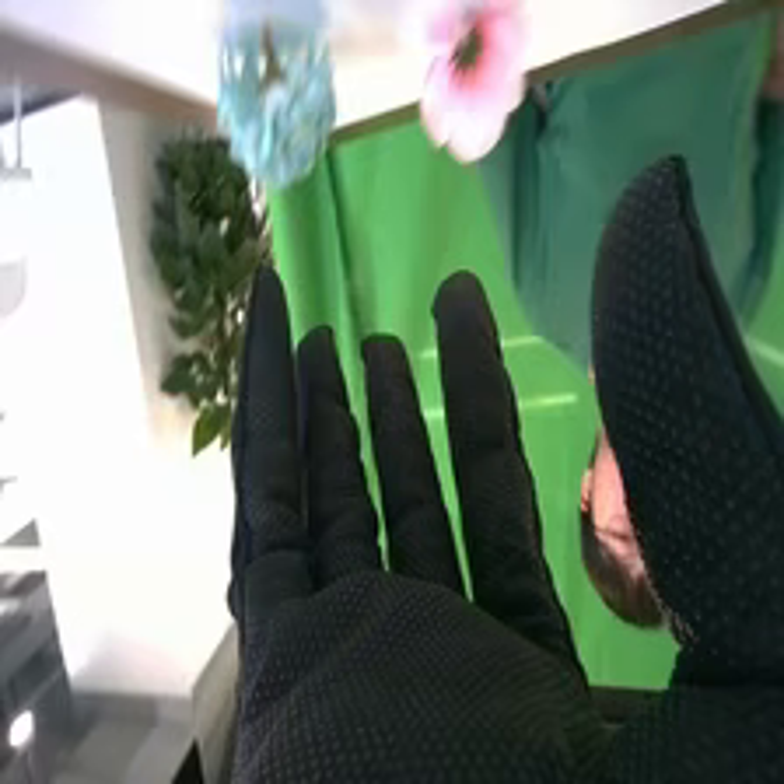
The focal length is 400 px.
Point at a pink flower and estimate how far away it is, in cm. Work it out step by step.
Location: (474, 78)
Edge pixels: (428, 80), (523, 80)
Span in the image = 523 - 428 = 95 px
Actual span: about 4.4 cm
Depth = focal length * actual span / span in the image = 400 * 4.4 / 95 = 18.5 cm
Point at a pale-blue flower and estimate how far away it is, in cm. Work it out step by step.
Location: (274, 113)
Edge pixels: (218, 106), (334, 106)
Span in the image = 334 - 218 = 116 px
Actual span: about 4.3 cm
Depth = focal length * actual span / span in the image = 400 * 4.3 / 116 = 14.8 cm
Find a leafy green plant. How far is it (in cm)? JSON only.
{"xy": [211, 239], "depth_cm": 265.9}
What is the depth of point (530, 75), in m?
0.28
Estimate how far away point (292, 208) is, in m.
1.31
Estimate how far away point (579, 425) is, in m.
1.29
